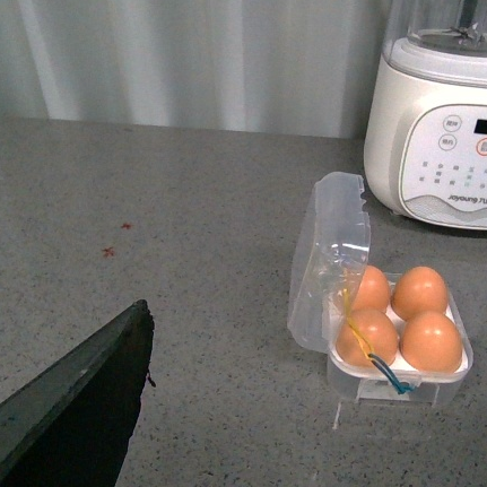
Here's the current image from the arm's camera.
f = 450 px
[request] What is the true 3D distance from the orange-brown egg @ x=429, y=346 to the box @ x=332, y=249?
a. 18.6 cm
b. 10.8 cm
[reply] b
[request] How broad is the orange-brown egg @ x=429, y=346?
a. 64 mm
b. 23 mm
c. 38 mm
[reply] c
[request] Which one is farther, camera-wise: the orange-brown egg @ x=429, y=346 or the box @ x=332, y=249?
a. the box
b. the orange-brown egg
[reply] b
